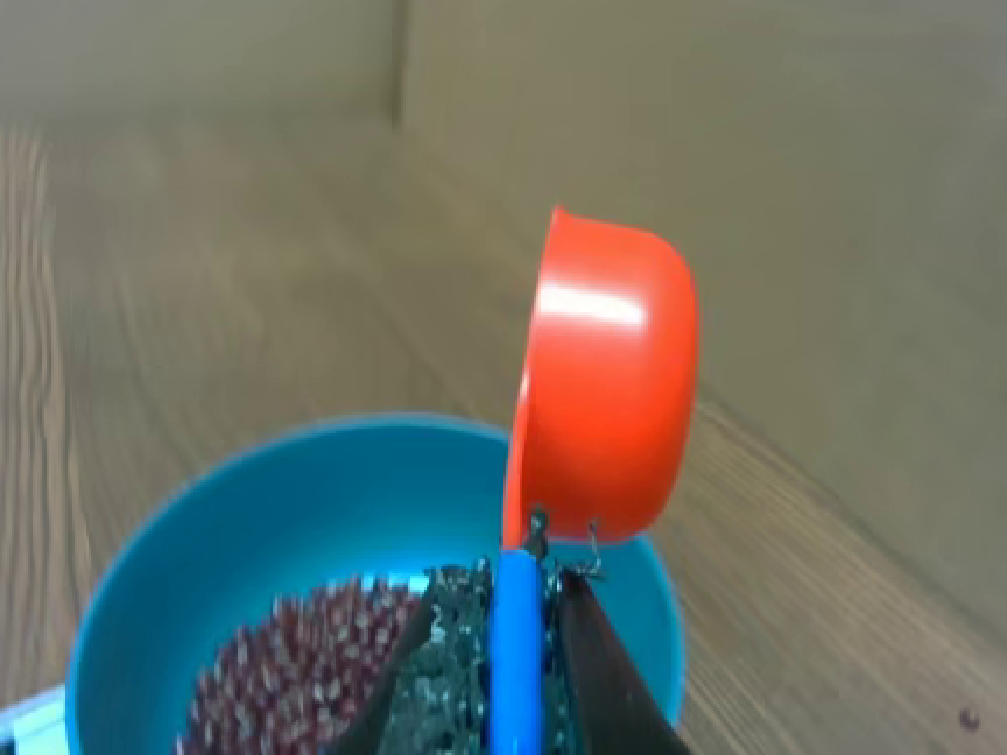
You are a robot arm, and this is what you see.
Q: Okay, and how long is the orange scoop at (611, 348)? I need it in inches.
A: 2.2 inches
Q: Estimate, in the real 3D scene, the distance from the bowl at (362, 499) to the orange scoop at (611, 348). I need it in inches.
A: 7.7 inches
Q: Tell me if the orange scoop at (611, 348) would slide into a 2 inches opening without touching the sides.
A: yes
